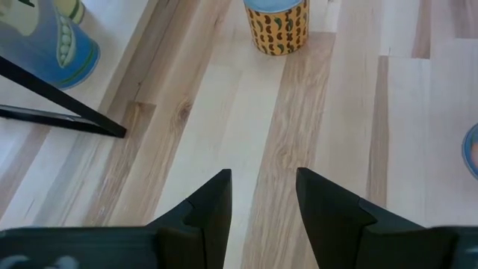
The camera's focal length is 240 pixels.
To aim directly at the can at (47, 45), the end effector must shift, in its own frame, up.
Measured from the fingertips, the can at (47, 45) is 22.3 cm away.
